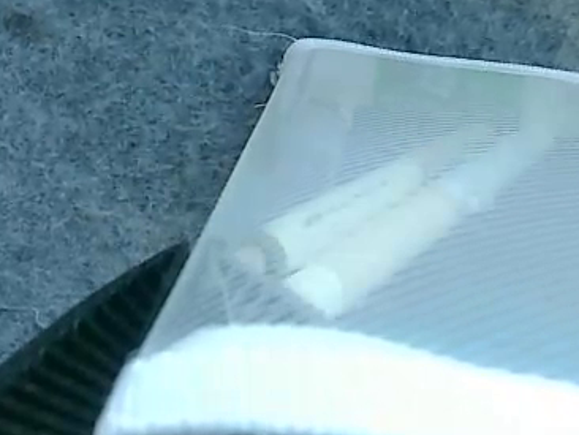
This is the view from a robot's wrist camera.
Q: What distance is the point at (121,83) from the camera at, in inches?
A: 8.9 inches
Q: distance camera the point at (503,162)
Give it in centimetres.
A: 23.9 centimetres
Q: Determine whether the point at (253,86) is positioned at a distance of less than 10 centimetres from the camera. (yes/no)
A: no
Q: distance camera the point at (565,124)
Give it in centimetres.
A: 24.4 centimetres
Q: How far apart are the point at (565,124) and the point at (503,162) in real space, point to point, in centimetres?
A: 2.5 centimetres
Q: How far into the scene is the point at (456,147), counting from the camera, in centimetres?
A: 24.0 centimetres
